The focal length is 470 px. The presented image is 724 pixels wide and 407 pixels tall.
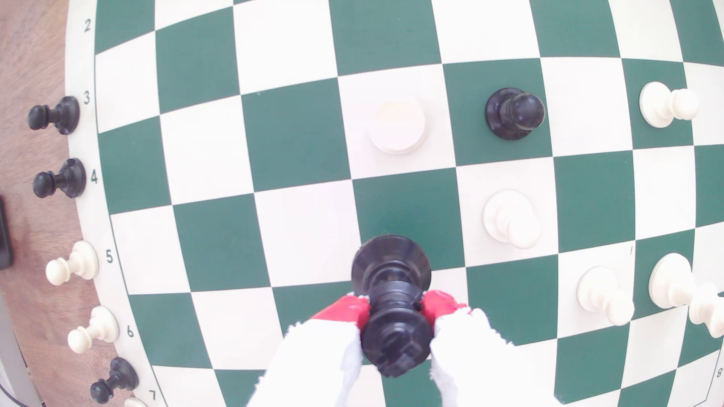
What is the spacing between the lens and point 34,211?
0.581 feet

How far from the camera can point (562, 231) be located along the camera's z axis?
0.165 m

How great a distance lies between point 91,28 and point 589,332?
0.862 feet

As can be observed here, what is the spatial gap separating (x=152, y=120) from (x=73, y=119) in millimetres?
48

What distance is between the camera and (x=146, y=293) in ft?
0.587

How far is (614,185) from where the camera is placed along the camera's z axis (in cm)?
16.1

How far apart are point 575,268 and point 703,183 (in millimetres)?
77

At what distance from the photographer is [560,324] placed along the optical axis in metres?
0.172

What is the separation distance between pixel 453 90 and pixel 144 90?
123mm

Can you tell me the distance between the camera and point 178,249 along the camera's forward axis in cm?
17.4

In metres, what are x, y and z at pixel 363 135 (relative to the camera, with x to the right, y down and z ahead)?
(-0.006, -0.027, 0.162)

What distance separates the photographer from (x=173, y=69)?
161 millimetres

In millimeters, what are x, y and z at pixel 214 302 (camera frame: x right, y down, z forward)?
(-68, 37, 177)

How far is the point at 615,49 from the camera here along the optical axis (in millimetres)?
150

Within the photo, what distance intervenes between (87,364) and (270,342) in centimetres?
12.1

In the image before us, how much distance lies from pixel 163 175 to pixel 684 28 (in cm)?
23.4

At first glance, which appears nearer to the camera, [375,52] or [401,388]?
[375,52]

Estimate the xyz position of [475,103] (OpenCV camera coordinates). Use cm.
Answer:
(3.3, -3.9, 15.8)

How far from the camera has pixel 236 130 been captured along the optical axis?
16.4cm

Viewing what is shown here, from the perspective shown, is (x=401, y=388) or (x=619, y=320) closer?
(x=619, y=320)
